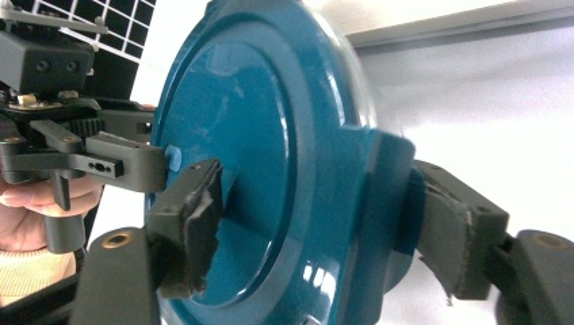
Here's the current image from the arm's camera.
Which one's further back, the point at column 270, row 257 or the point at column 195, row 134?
The point at column 195, row 134.
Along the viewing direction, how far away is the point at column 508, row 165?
Roughly 4.3 inches.
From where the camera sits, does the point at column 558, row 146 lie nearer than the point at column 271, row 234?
No.
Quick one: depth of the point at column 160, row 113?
Roughly 6.6 inches.
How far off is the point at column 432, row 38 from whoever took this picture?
Roughly 5.4 inches.
